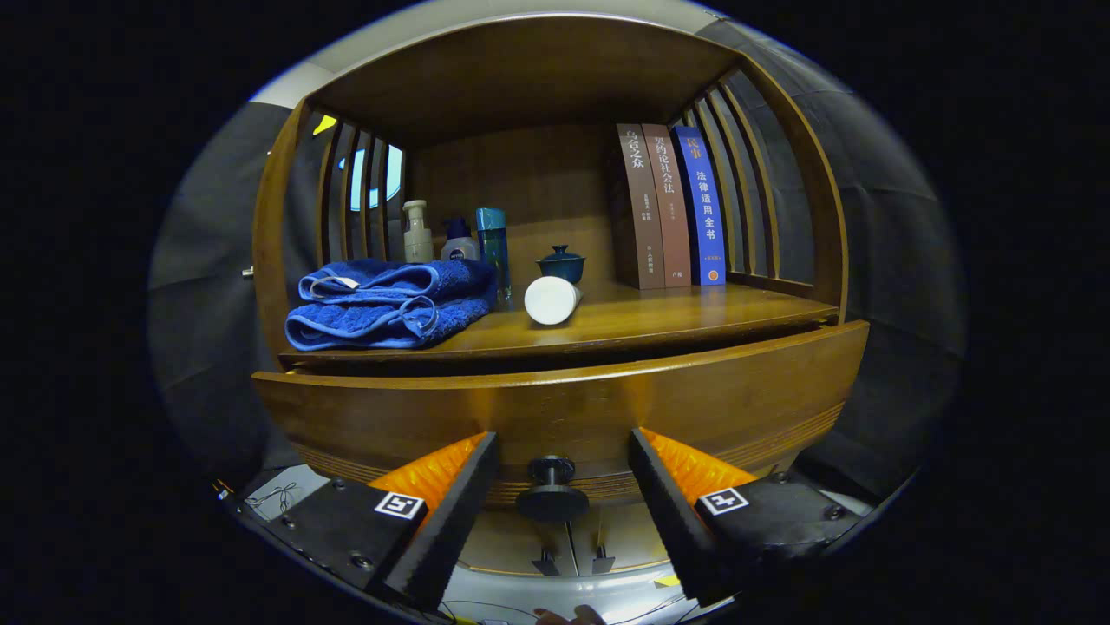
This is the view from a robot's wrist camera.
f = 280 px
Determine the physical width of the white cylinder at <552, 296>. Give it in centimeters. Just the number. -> 3.7
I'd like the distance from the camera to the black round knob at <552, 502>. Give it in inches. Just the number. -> 4.0
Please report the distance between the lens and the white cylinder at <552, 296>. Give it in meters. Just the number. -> 0.199
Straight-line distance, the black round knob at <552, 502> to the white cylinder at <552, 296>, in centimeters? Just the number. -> 14.9
